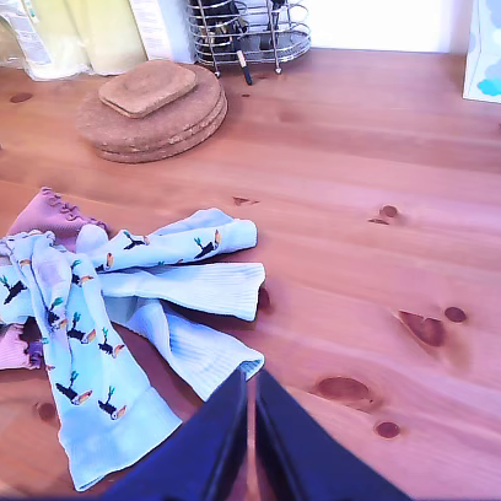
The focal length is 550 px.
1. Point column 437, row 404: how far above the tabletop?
~0 mm.
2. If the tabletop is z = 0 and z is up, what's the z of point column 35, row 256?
~77 mm.
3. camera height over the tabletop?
~336 mm.
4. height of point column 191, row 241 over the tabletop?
~33 mm.
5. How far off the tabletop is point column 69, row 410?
~16 mm.
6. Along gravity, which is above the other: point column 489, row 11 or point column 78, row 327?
Point column 489, row 11.
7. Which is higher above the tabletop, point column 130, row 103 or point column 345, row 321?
Point column 130, row 103.
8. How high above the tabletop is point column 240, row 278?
~20 mm.
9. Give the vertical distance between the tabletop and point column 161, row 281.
~35 mm.
